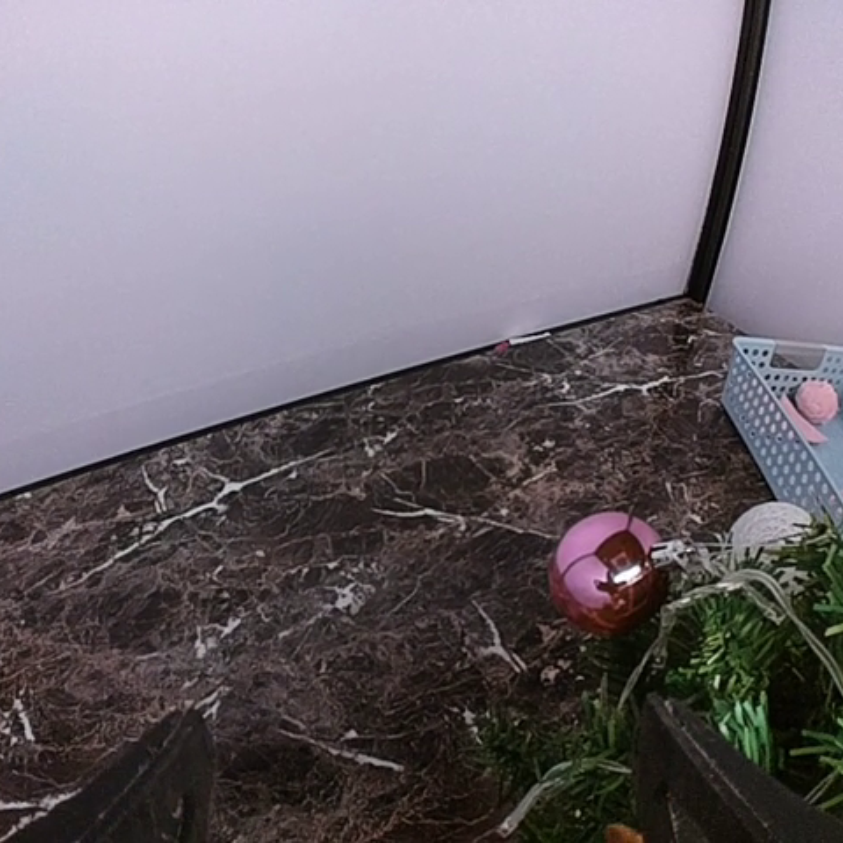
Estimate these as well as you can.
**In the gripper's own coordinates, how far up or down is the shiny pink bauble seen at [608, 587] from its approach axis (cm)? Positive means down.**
4.7

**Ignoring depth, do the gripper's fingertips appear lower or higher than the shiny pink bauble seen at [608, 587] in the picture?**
lower

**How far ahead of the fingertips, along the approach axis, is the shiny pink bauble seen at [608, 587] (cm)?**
9.7

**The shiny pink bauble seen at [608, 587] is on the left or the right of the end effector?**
right

